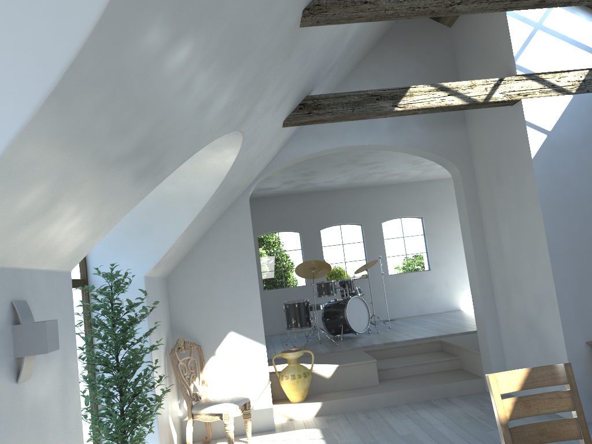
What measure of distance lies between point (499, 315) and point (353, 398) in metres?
1.96

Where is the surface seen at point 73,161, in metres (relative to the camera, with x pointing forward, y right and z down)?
(1.88, -0.81, -0.22)

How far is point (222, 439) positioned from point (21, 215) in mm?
4421

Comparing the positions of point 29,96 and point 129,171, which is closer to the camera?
point 29,96

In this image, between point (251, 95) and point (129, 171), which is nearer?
point (129, 171)

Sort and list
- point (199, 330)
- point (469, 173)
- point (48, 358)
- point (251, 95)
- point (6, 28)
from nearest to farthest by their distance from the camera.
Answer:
1. point (6, 28)
2. point (48, 358)
3. point (251, 95)
4. point (199, 330)
5. point (469, 173)

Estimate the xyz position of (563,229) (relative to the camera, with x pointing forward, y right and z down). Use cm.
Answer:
(489, 255, 7)

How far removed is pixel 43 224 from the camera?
2.06 m

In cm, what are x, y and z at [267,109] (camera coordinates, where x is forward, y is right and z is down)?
(390, -22, -86)

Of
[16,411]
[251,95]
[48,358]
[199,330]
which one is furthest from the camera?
[199,330]

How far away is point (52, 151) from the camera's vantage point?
171cm

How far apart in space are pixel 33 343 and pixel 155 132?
103 centimetres

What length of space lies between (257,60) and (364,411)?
452cm

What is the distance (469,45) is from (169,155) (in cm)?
454

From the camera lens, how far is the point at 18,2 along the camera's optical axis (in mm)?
1355

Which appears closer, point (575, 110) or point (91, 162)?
point (91, 162)

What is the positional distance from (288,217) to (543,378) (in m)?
8.64

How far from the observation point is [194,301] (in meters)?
5.78

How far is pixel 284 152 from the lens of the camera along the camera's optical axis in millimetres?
6073

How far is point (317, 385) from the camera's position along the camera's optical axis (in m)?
6.49

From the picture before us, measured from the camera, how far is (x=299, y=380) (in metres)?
6.04

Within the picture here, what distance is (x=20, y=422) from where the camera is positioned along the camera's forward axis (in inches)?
79.7

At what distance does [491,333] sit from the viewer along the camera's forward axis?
6.01m
